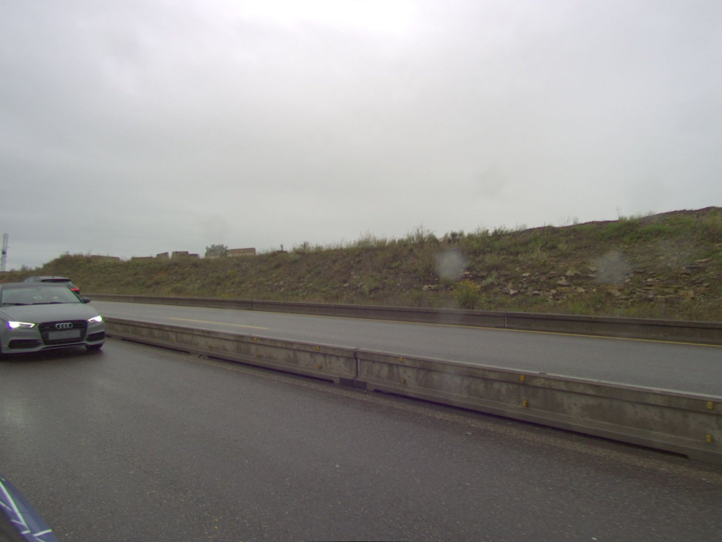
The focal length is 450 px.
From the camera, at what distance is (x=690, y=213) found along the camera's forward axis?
20.5m

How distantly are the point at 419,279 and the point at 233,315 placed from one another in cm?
1042

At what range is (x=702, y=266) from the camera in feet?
53.9

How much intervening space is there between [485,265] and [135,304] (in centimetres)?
2049

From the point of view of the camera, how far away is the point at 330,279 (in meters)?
29.1

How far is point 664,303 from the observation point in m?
14.4

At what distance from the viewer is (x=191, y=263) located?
1673 inches

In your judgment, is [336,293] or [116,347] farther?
[336,293]

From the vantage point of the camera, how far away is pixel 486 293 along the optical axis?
2091 cm

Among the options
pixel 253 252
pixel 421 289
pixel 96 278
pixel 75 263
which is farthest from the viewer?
pixel 75 263

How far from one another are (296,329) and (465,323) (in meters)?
4.95

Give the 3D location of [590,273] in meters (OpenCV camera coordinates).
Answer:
(9.69, 0.12, 18.92)

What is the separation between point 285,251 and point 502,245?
2059cm

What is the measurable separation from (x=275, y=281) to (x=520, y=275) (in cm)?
1760

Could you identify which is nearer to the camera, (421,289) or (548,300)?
(548,300)

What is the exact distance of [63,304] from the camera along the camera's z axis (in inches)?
386

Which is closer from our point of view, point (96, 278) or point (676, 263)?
point (676, 263)

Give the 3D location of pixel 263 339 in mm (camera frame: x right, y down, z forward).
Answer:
(-2353, 1616, 10909)

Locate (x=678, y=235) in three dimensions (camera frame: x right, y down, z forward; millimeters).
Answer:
(13460, -1486, 19038)

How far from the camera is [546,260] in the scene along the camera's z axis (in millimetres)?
21059

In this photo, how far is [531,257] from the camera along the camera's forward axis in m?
21.5

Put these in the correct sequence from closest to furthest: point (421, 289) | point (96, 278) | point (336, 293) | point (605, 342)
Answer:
point (605, 342)
point (421, 289)
point (336, 293)
point (96, 278)

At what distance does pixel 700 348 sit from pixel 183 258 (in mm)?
43701
